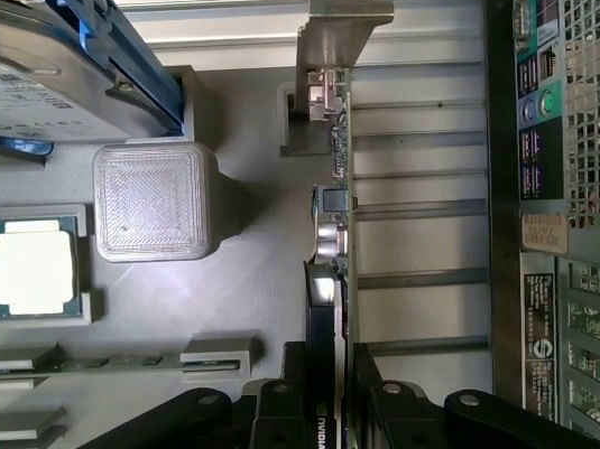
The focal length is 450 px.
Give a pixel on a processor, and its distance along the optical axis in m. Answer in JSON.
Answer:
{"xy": [35, 265], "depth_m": 0.227}

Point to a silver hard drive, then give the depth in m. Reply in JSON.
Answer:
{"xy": [37, 55], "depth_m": 0.121}

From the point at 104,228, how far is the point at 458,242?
0.657 ft

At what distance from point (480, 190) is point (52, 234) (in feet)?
0.77

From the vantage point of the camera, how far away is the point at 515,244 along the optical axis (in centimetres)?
23.3

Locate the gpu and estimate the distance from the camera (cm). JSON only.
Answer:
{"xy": [334, 228], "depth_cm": 15.1}

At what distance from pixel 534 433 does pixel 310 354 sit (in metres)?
0.07

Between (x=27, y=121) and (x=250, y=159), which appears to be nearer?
(x=27, y=121)

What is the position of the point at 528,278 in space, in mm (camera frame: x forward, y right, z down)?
(234, 121, 28)

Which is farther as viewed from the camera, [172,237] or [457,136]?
[457,136]

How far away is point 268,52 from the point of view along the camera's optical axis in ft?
0.81

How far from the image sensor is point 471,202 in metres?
0.25

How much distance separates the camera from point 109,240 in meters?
0.11

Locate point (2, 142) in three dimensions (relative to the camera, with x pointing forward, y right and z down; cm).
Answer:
(21.6, -14.7, -4.1)

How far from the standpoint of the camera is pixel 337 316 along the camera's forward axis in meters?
0.15

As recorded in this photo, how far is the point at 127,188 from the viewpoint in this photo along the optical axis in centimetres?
10.6

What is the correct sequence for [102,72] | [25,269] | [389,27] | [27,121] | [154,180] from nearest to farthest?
[154,180]
[102,72]
[27,121]
[25,269]
[389,27]

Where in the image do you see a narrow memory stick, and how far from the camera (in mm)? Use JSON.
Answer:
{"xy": [103, 361], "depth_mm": 239}

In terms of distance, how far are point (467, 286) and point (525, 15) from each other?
0.14 meters

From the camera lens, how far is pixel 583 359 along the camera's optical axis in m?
0.22

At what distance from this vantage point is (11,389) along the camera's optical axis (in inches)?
8.66
